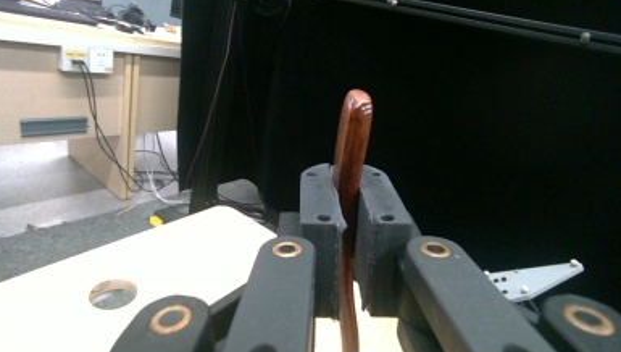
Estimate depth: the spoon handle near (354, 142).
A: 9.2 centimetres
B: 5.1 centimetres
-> A
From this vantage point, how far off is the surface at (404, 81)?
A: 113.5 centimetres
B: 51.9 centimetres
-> A
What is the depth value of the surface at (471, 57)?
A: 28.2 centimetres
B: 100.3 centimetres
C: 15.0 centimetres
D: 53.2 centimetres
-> B
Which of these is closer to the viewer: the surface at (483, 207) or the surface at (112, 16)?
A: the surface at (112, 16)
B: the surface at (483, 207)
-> B
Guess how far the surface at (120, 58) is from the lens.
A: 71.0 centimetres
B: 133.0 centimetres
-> B
